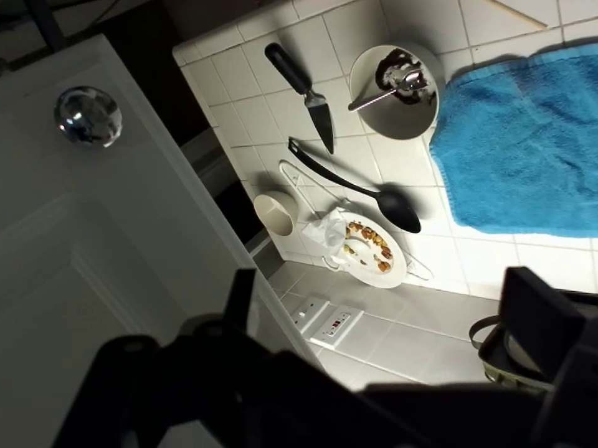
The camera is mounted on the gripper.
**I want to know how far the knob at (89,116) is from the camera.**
23.2 cm.

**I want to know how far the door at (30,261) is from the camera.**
22.0 cm.

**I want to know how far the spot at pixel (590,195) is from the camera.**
63.9 cm.

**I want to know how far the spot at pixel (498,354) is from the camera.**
73.7 cm.

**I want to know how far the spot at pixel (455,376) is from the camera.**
80.0 cm.

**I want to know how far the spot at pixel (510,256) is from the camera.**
80.3 cm.

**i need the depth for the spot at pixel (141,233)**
25.4 cm.

